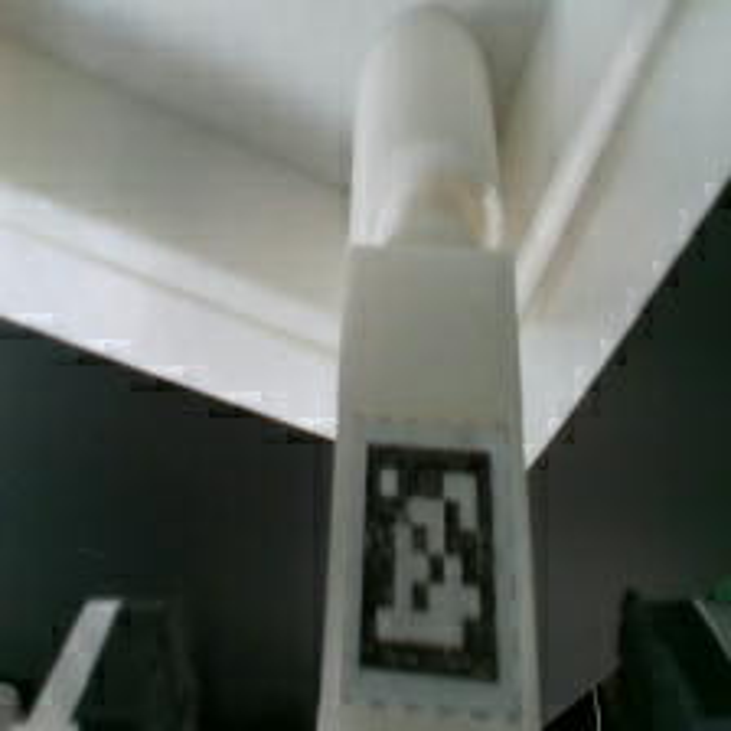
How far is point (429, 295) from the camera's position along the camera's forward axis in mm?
90

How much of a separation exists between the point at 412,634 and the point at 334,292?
0.195 ft

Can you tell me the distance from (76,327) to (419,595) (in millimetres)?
96

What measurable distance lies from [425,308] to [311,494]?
0.451 ft

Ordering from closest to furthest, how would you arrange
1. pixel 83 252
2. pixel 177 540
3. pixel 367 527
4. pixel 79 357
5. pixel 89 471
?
1. pixel 367 527
2. pixel 83 252
3. pixel 79 357
4. pixel 89 471
5. pixel 177 540

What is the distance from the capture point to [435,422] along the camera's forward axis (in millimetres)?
84

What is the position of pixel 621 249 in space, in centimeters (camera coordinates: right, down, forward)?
(5.2, -1.3, 10.8)

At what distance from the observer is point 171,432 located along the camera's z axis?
20.0 cm

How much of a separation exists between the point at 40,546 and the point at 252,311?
7.57 inches

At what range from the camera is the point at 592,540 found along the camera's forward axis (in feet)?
0.742

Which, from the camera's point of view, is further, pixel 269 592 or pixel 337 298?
pixel 269 592

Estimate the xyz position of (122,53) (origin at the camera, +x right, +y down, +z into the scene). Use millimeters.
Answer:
(-58, -40, 121)

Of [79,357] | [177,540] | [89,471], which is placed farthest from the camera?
[177,540]

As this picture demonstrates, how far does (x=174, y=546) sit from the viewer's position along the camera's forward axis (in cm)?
24.4

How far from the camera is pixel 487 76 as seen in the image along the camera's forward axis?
0.118 meters

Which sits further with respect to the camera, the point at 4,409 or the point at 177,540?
the point at 177,540

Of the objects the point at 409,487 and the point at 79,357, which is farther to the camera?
the point at 79,357

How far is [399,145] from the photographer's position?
0.330ft

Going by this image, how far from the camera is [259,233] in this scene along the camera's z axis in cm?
12.3

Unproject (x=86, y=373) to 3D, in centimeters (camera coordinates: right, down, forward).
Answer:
(-10.1, 0.3, 18.4)

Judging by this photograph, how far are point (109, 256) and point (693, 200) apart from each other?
0.122 meters

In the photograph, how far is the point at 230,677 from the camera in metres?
0.325

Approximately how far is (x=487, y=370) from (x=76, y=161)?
3.62 inches
